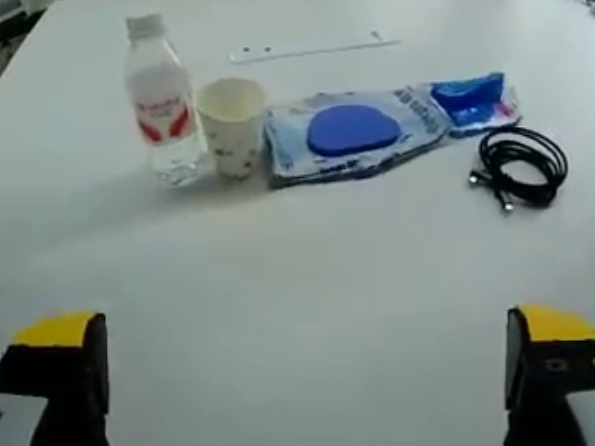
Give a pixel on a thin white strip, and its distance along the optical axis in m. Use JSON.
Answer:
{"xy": [313, 48], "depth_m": 0.563}

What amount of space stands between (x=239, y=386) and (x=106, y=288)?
0.140 metres

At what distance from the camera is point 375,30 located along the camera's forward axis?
61.7 centimetres

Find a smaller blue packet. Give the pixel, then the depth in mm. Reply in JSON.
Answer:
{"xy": [473, 99], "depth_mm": 449}

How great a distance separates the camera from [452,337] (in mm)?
275

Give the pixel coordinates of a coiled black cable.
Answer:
(521, 162)

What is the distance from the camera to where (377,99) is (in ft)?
1.479

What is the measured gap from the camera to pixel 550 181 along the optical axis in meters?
0.362

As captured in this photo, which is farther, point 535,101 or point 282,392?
point 535,101

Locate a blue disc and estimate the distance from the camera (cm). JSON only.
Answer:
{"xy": [350, 131], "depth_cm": 41.0}

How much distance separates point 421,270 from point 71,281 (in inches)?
12.00

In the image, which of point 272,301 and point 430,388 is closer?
point 430,388

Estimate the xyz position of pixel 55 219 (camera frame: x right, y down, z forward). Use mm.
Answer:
(-248, 8, 341)

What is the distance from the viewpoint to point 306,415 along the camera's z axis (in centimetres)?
24.3

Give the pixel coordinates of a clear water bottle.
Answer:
[161,101]

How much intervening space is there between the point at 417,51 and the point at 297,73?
0.217 metres

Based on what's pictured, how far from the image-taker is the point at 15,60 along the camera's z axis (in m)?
0.573

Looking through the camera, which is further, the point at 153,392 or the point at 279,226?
the point at 279,226

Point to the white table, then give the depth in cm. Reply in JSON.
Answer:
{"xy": [313, 315], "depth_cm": 29.2}

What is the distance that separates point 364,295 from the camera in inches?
11.91

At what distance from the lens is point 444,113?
1.360ft

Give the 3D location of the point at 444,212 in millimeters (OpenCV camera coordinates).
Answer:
(142, -7, 354)

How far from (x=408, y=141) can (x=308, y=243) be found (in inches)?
6.73
